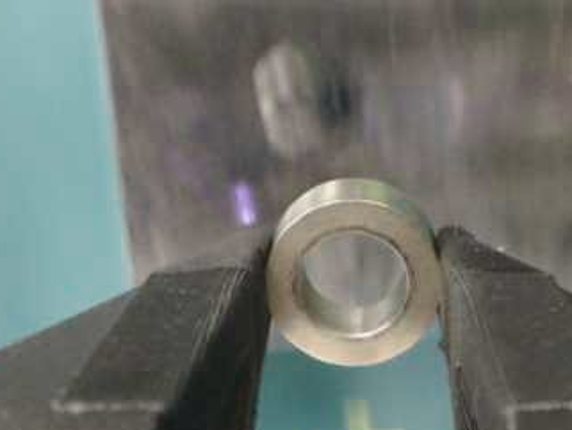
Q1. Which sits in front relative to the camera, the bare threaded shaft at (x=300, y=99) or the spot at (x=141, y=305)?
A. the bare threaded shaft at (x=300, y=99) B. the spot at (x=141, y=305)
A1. B

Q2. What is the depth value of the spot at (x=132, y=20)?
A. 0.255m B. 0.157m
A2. A

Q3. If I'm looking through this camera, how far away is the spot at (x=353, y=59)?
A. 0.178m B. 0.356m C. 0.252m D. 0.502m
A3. C

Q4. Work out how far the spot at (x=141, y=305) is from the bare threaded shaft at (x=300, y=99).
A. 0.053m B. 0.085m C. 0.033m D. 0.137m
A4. B

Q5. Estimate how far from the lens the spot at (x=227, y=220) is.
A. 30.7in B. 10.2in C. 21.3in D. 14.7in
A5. B

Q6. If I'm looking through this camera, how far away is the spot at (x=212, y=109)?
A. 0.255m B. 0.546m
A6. A

